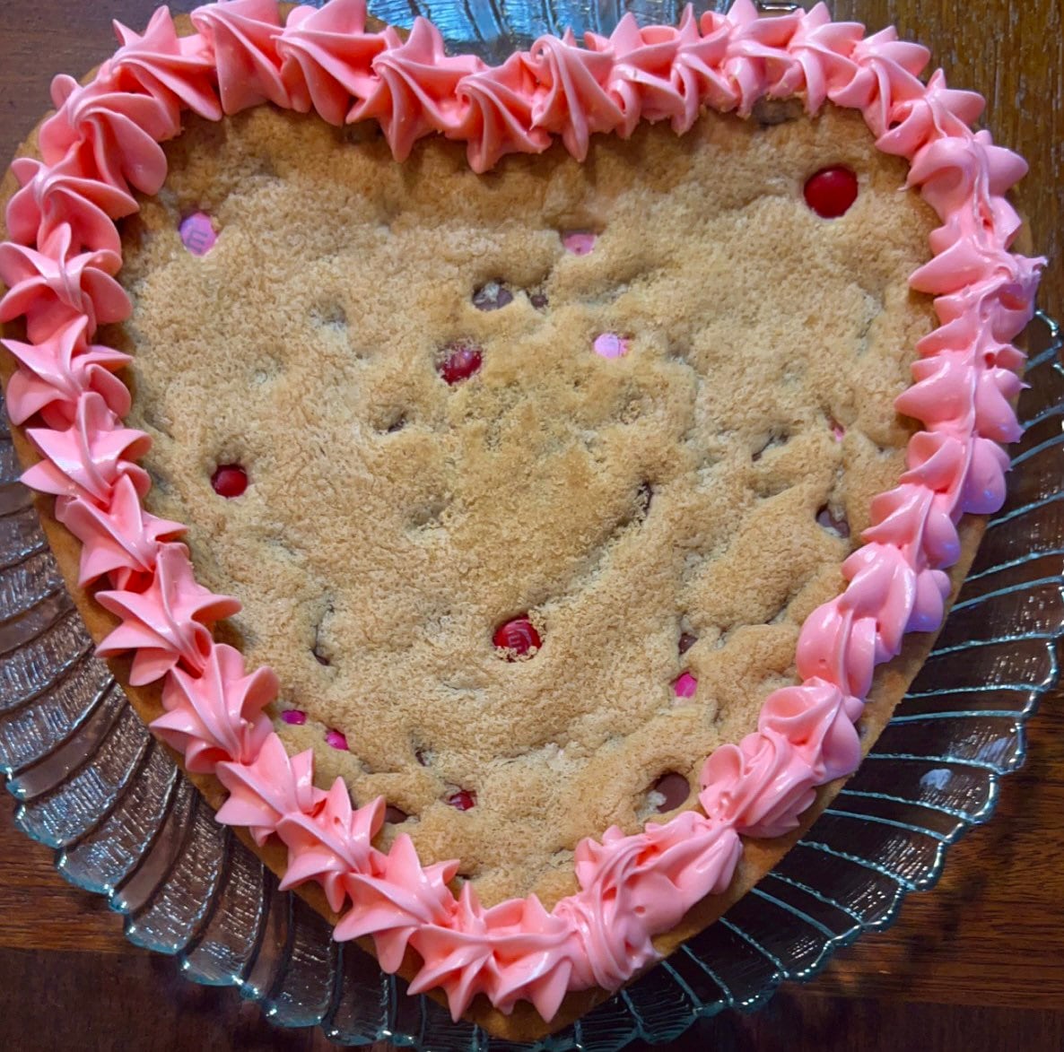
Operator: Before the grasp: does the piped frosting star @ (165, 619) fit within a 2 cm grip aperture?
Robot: No
